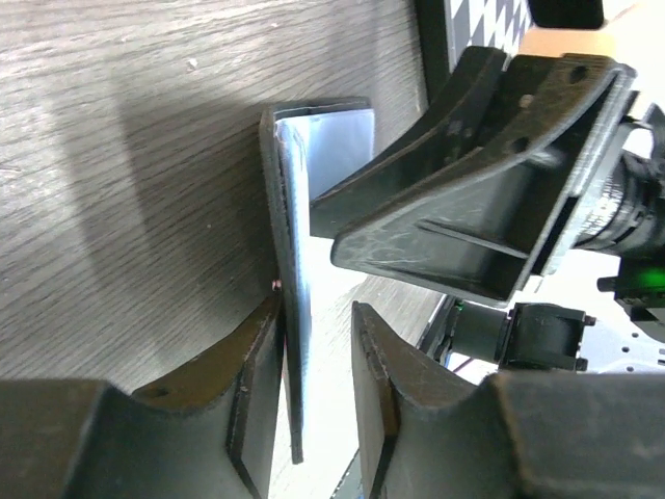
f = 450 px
What's the distance from my viewpoint to point (x=280, y=299)? I need it in millimetres.
139
Estimate how far from the lens point (x=363, y=331) is. I need it in millimetres.
111
Which of these is closer to the viewer: point (x=592, y=117) or point (x=74, y=262)?
point (x=74, y=262)
Give me the range from the camera to point (x=393, y=20). I need it in millimetres.
252
What's the z-distance of point (x=142, y=53) from the camera? I need it in millimetres.
120
Is point (x=282, y=183) less than 70 mm away from where the picture was taken? Write 1 for yes and 0 for no.
0
